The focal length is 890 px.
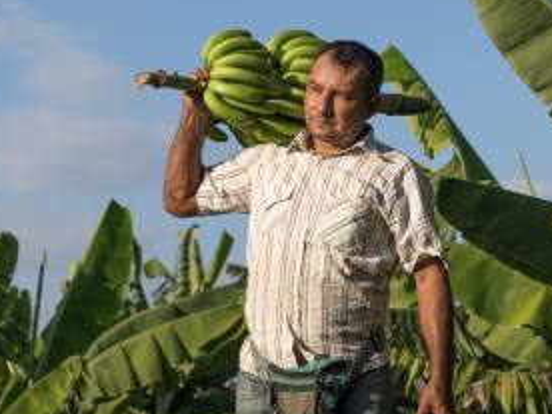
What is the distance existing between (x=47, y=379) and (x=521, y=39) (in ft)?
12.3

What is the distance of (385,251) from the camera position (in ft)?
9.32

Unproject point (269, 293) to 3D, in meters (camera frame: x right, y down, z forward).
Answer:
(-0.02, 0.27, 2.81)

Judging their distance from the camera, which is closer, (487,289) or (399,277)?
(487,289)

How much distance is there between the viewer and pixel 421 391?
2865 millimetres

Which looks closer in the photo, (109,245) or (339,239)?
(339,239)

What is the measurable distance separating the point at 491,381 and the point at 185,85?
4029 millimetres

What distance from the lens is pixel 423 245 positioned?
9.18 ft

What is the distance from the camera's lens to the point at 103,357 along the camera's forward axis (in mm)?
6417

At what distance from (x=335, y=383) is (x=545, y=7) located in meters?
2.58

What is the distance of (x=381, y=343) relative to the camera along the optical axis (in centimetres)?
284

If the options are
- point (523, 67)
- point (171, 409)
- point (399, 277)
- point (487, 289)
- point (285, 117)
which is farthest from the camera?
point (171, 409)

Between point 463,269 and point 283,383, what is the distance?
3065 mm

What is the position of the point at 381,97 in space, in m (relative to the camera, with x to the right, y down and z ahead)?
(0.35, -0.37, 2.96)

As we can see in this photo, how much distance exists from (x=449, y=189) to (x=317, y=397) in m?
2.42

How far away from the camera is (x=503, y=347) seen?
623 cm

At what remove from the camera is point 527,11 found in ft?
14.5

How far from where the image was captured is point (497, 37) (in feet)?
14.5

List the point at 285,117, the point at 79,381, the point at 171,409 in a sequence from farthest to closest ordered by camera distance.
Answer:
the point at 171,409
the point at 79,381
the point at 285,117

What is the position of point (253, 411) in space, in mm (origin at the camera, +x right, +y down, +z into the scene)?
(-71, 641, 2818)

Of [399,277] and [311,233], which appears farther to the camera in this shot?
[399,277]

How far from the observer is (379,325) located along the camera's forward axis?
2810mm

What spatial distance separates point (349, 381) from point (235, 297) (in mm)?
5209
